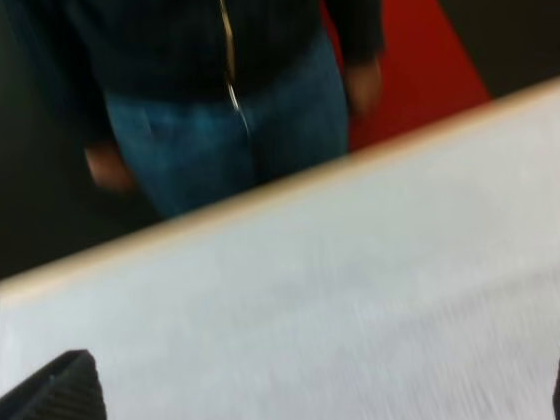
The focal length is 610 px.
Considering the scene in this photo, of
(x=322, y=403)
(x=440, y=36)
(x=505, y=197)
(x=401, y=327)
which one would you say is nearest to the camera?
(x=322, y=403)

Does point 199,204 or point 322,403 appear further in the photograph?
point 199,204

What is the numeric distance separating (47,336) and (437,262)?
0.387 metres

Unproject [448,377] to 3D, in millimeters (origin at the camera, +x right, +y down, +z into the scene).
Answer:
(126, 125, 451)

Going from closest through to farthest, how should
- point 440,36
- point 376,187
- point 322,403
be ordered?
point 322,403 < point 376,187 < point 440,36

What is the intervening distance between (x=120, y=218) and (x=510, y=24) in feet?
3.333

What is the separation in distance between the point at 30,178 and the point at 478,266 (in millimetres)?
1194

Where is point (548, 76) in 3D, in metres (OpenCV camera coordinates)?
(0.615, -0.306, 1.405)

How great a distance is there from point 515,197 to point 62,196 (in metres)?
1.182

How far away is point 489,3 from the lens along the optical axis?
1.317 metres

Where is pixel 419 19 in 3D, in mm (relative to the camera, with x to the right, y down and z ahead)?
(277, -378, 1225)

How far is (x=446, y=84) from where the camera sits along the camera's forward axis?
1.305 m

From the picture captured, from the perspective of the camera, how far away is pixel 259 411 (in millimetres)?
475

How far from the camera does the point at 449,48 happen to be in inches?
50.06

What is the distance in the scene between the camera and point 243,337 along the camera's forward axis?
0.548 m

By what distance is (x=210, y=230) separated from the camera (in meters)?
0.638

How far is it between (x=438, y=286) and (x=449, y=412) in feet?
0.392

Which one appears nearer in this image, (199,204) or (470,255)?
(470,255)

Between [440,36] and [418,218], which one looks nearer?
[418,218]

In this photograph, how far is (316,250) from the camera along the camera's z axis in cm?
58.8

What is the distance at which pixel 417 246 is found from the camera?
0.546 meters

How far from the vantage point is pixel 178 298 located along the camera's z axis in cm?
60.7

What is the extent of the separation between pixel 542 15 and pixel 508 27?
0.265 ft
